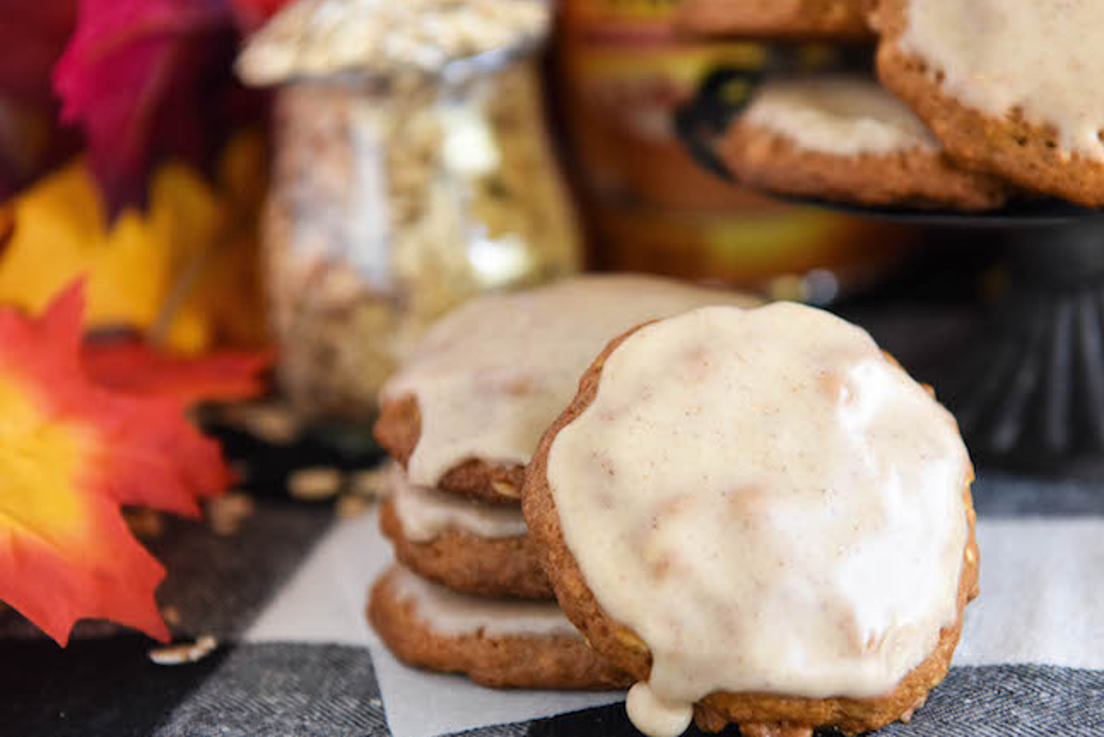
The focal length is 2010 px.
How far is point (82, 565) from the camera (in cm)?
34.7
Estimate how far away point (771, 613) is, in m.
0.31
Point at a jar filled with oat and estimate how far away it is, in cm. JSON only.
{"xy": [402, 166], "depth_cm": 42.6}
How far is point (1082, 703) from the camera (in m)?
0.34
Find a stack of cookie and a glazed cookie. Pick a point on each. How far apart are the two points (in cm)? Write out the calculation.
Stack of cookie: pixel (481, 477), depth ≈ 34.4 cm
Glazed cookie: pixel (759, 525), depth ≈ 31.7 cm
Difference in the image plane ≈ 4.7 cm
Depth difference = 34.4 − 31.7 = 2.7 cm
Straight-line distance = √(difference in the image plane² + depth difference²) = √(4.7² + 2.7²) = 5.4 cm
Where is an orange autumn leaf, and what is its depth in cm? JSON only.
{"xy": [173, 371], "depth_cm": 41.0}
